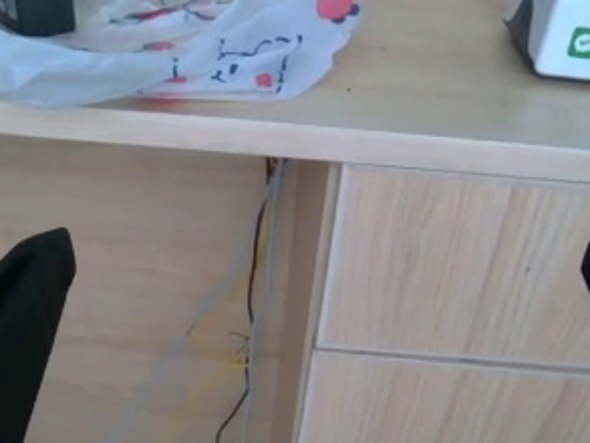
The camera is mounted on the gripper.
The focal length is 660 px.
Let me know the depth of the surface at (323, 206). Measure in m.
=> 0.370 meters
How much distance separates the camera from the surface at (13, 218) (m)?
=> 0.925 meters
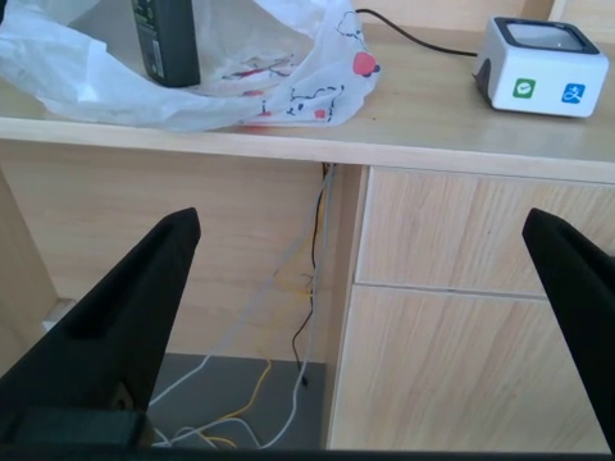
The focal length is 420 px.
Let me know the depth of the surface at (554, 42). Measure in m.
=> 0.393 meters
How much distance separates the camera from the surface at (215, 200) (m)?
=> 0.932 meters
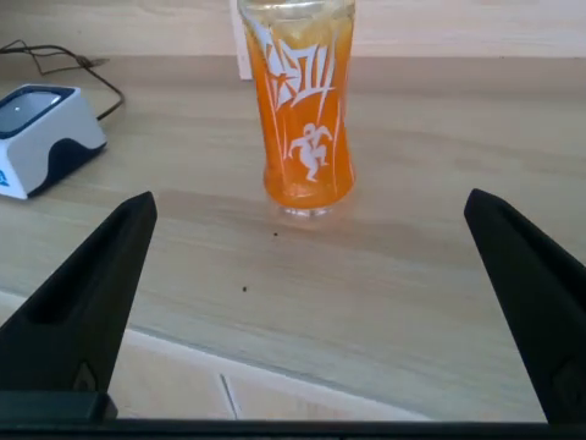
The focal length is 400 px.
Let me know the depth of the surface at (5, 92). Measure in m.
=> 0.634 meters
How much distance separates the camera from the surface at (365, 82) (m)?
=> 0.504 meters
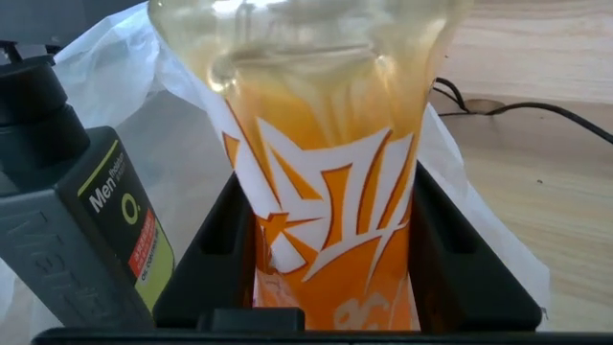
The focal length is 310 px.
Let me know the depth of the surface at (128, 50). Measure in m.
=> 0.160 meters
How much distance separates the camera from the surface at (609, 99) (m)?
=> 0.317 meters
